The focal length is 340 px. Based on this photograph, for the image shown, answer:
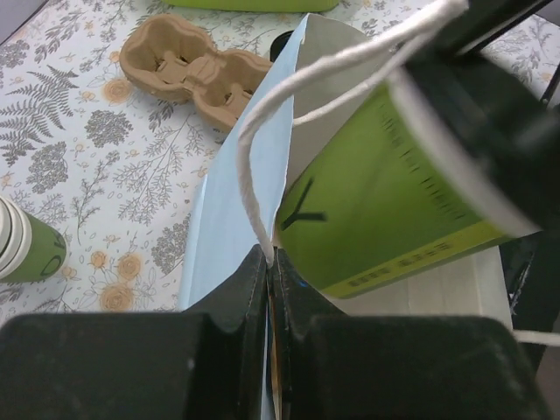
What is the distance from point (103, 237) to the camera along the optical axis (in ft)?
1.391

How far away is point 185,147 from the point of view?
46.3 centimetres

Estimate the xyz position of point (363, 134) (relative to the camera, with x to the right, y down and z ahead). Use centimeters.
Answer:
(3.4, -2.9, 12.8)

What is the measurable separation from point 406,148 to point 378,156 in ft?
0.040

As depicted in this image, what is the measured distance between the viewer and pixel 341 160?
138 millimetres

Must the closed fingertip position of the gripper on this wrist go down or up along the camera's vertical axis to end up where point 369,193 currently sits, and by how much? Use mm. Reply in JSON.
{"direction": "up", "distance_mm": 25}

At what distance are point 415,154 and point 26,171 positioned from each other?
49.7cm

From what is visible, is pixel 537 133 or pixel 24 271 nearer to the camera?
pixel 537 133

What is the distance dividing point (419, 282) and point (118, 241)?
35.2cm

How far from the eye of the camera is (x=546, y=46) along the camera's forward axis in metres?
0.544

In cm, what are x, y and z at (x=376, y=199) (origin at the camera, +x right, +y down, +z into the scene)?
(3.7, -0.5, 12.3)

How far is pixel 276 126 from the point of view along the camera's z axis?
0.512 ft

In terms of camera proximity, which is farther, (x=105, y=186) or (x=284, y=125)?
(x=105, y=186)

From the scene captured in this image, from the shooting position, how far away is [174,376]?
0.096 ft

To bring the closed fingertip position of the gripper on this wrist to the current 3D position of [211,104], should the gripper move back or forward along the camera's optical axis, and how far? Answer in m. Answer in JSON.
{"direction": "forward", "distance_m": 0.290}

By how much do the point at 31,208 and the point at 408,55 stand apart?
475mm

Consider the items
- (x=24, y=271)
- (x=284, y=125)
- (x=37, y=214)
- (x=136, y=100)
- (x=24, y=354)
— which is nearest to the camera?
(x=24, y=354)

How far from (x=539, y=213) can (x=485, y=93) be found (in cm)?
3.8

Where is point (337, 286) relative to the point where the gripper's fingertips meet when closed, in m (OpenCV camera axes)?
(0.031, 0.016, 0.007)

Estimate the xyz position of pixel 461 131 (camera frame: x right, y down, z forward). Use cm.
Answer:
(5.3, -2.3, 9.6)

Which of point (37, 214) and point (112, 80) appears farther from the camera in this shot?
point (112, 80)

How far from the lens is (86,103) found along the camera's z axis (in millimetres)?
473

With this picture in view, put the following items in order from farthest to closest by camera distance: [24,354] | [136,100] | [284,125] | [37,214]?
[136,100] > [37,214] > [284,125] > [24,354]

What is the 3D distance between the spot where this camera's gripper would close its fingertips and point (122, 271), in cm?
32.5

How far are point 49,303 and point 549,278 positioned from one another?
24.58 inches

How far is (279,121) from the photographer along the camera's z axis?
155 mm

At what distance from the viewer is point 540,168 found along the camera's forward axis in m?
0.093
